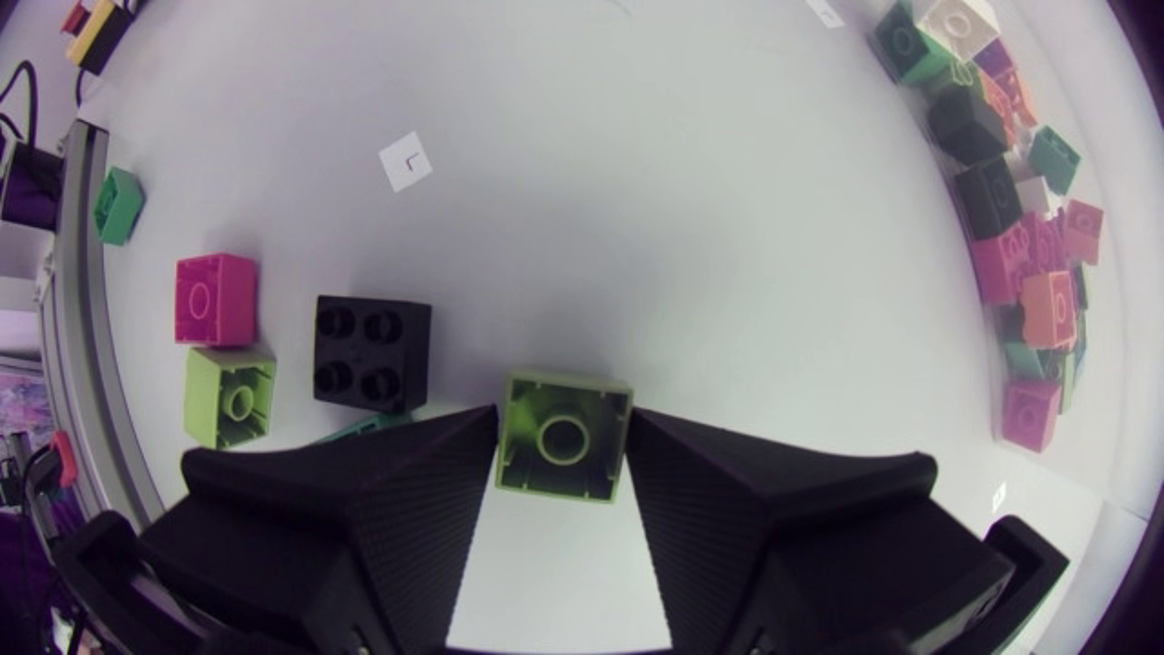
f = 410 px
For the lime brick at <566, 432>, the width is 3.6 cm.
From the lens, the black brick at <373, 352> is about 10.6 cm away.
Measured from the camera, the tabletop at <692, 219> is 12.5 cm away.
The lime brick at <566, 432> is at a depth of 12.0 cm.
